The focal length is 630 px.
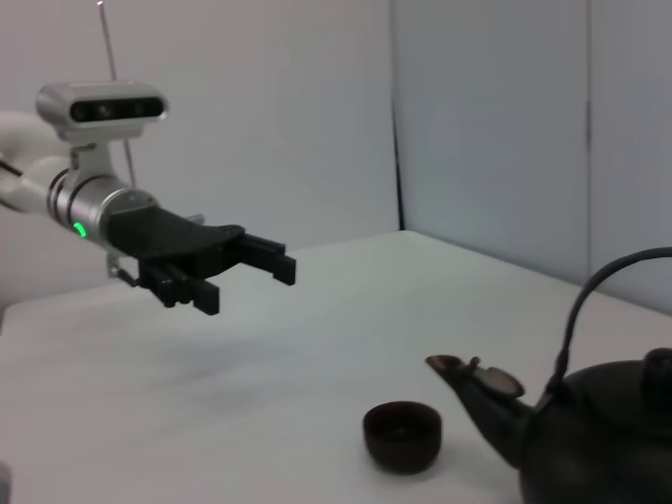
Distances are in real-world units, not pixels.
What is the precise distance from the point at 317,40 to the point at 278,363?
0.534 meters

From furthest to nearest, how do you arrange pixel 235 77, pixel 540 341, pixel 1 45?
1. pixel 235 77
2. pixel 1 45
3. pixel 540 341

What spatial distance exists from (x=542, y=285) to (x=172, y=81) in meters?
0.538

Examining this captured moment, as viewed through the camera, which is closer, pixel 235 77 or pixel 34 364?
pixel 34 364

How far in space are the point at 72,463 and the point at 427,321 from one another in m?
0.355

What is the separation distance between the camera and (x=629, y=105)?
62.6 centimetres

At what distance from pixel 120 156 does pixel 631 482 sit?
0.739m

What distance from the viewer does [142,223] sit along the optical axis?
48.5 cm

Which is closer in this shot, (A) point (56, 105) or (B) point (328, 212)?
(A) point (56, 105)

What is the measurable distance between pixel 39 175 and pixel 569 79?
52.9 centimetres

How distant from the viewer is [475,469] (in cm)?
40.7

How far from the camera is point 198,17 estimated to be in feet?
2.773

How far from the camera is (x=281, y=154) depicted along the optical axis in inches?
36.89

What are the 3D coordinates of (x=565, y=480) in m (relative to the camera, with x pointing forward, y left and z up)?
(0.289, -0.100, -0.102)

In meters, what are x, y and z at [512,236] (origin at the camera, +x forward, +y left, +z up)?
(0.822, -0.219, 0.022)

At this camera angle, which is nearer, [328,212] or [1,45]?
[1,45]

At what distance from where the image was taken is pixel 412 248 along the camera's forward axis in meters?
0.943

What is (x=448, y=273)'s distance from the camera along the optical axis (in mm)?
811

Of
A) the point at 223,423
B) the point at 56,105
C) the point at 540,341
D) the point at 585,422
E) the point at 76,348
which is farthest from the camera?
the point at 76,348

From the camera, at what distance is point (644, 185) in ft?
2.073

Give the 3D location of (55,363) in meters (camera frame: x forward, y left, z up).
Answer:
(0.622, 0.279, -0.107)

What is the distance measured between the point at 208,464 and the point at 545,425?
233 mm

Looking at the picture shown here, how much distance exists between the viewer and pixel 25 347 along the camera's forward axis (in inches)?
26.45
